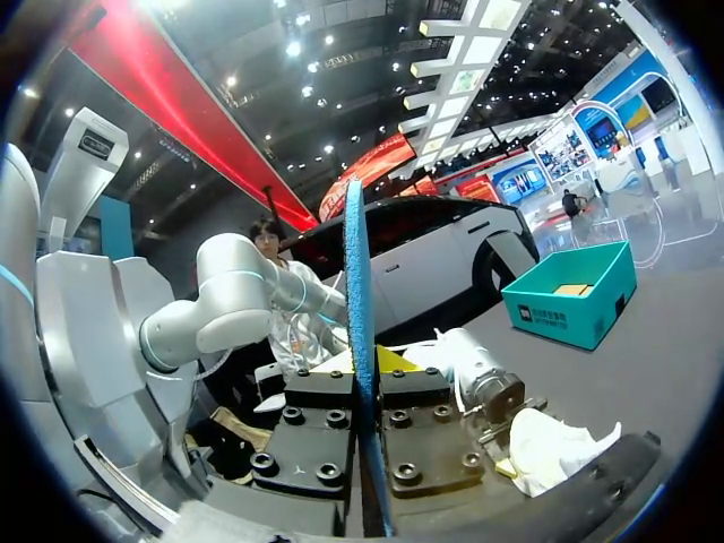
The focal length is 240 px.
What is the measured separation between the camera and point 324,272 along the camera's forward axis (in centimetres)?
277.6

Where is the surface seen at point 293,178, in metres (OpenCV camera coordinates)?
(-2.124, -2.375, 6.417)

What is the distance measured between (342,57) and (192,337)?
216.57 inches

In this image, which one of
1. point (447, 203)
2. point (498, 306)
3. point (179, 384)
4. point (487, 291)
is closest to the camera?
point (179, 384)

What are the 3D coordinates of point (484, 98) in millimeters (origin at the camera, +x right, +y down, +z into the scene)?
(3739, -5145, 5690)

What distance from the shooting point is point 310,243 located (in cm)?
282.9

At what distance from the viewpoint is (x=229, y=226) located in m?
5.285

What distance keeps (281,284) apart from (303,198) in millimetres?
6494

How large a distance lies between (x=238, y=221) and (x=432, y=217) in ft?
15.814

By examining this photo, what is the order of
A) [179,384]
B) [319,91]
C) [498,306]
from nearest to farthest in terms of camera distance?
[179,384] → [498,306] → [319,91]

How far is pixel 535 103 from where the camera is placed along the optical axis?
584.2cm

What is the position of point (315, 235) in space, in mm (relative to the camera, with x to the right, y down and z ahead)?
(-630, -298, 2843)

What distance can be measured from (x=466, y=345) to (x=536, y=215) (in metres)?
6.564

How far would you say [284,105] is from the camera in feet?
14.276

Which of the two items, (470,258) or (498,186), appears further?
(498,186)

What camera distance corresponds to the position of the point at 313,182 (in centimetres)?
652.2

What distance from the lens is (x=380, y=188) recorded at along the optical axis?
5847 millimetres

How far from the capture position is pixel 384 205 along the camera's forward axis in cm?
287.6

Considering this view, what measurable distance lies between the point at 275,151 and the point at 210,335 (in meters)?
6.299

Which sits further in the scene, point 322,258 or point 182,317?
point 322,258

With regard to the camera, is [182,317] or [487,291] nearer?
[182,317]

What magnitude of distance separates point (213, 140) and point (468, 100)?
6927 millimetres

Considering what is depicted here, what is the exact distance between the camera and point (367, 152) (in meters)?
6.509
